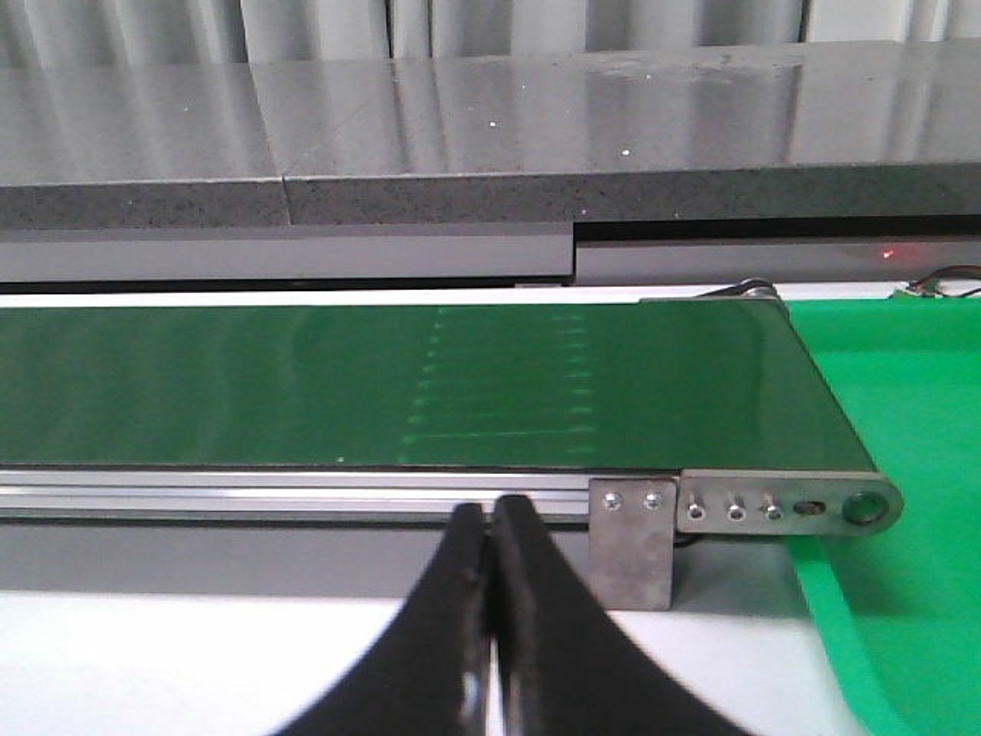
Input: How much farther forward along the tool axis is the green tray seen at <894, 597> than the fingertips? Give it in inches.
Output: Looks like 6.4 inches.
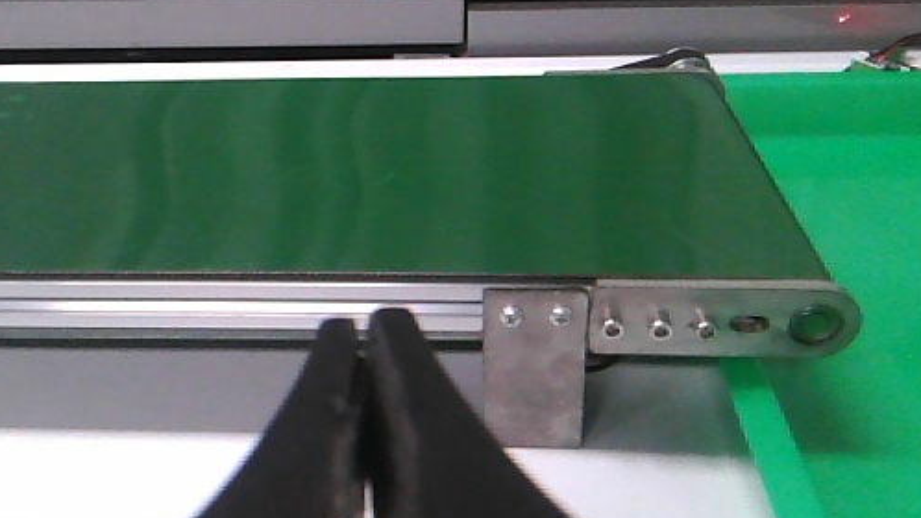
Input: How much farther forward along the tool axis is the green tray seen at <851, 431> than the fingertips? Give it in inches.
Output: Looks like 6.4 inches.
